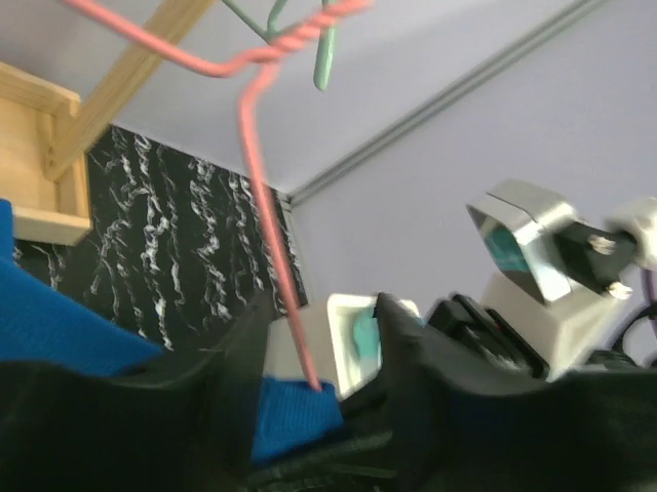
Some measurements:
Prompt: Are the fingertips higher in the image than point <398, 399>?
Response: yes

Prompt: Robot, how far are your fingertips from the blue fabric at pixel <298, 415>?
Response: 2.1 inches

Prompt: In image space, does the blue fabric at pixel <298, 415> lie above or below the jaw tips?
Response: below

